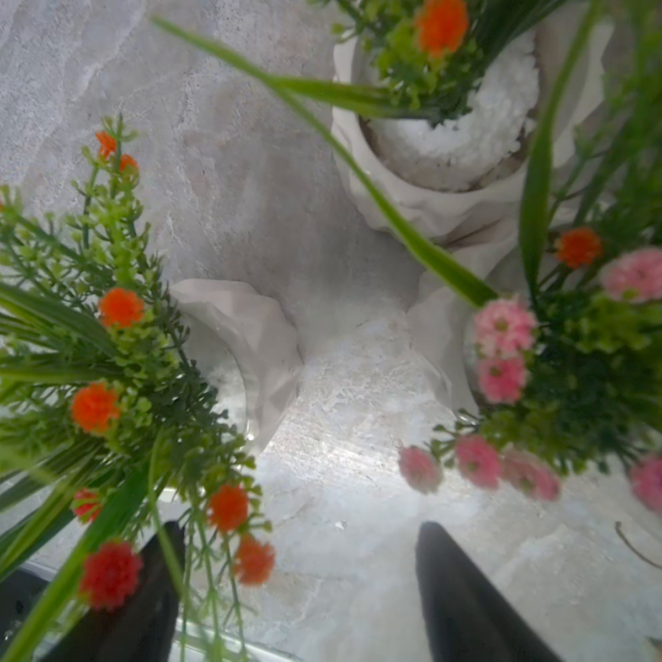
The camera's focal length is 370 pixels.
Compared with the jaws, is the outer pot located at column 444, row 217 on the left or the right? Right
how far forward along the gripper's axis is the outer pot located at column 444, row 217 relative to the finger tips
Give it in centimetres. 7.4 cm
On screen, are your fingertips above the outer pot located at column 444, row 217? No
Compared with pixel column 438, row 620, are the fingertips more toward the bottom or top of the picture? Top
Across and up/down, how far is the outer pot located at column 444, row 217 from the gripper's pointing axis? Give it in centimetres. Right by 4.8 cm, up by 6.3 cm
